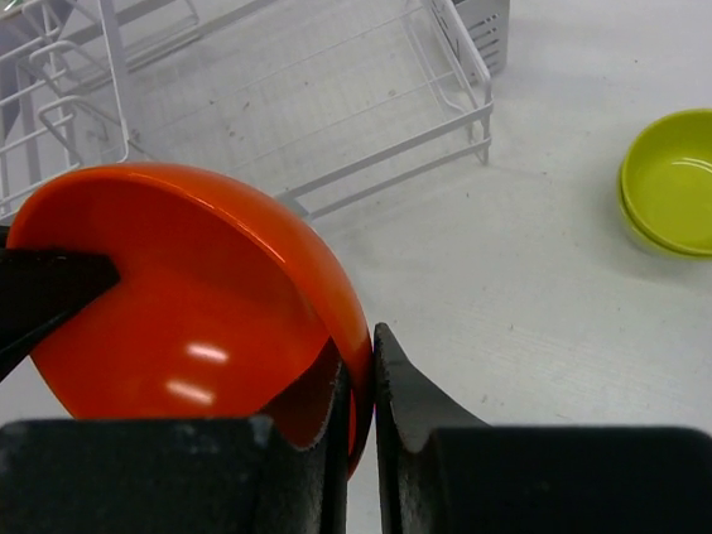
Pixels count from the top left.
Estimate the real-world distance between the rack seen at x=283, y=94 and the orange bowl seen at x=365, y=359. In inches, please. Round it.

19

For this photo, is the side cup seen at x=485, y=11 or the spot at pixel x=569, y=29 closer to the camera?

side cup seen at x=485, y=11

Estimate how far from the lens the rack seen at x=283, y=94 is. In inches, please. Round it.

22

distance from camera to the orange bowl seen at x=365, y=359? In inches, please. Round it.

5

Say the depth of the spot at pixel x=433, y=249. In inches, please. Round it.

18

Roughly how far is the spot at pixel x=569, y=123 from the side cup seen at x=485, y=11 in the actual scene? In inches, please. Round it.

5

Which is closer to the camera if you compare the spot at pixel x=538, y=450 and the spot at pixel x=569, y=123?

spot at pixel x=538, y=450

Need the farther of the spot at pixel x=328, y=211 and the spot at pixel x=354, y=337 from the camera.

spot at pixel x=328, y=211

